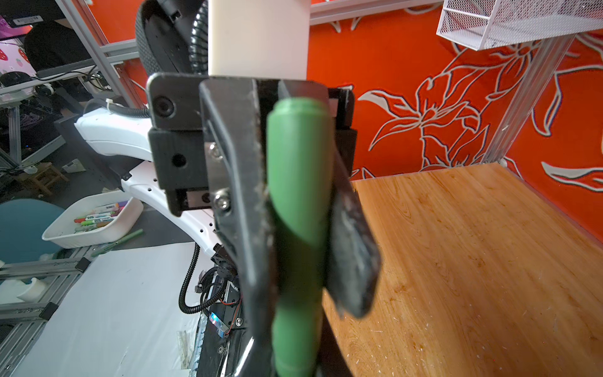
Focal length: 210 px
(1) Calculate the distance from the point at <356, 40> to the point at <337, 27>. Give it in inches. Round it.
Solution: About 2 in
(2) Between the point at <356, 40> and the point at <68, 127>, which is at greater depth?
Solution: The point at <356, 40>
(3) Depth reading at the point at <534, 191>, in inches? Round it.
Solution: About 22 in
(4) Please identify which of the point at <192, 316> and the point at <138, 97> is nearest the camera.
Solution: The point at <192, 316>
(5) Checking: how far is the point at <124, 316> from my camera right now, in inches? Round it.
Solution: About 19 in
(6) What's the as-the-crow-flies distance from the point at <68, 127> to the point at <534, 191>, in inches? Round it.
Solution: About 39 in
